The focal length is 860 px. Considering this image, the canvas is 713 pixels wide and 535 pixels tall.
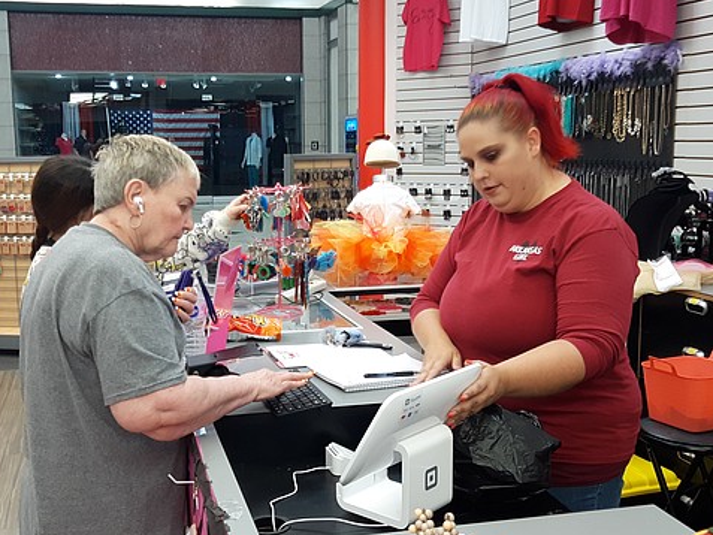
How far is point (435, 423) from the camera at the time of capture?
66.3 inches

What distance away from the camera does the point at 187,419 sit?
5.67 ft

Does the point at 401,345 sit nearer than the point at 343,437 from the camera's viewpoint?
No

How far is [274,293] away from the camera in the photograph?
12.4 feet

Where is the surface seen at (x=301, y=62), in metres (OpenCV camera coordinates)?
(-0.85, -3.14, 13.07)

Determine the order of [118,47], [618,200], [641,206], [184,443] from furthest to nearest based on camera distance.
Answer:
[118,47]
[618,200]
[641,206]
[184,443]

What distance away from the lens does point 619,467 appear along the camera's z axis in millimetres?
2077

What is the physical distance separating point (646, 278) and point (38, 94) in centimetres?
1014

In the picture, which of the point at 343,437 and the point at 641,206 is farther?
the point at 641,206

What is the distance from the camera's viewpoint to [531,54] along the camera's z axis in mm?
6831

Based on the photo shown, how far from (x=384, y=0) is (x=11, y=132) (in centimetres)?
652

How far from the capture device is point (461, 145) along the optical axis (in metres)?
2.13

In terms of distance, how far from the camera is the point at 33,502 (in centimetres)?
190

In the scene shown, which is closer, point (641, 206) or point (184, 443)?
point (184, 443)

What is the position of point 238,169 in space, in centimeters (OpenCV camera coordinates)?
(-174, -144, 1257)

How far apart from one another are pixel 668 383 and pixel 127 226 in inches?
94.7

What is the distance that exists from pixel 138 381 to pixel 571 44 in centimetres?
539

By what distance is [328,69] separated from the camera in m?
13.1

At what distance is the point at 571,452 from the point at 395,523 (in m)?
0.56

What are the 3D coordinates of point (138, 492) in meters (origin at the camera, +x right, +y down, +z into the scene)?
(-0.49, 0.50, 1.89)

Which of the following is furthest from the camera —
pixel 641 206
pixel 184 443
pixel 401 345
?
pixel 641 206

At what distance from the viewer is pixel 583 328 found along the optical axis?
1.90 metres

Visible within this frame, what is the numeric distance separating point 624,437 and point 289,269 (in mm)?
1825
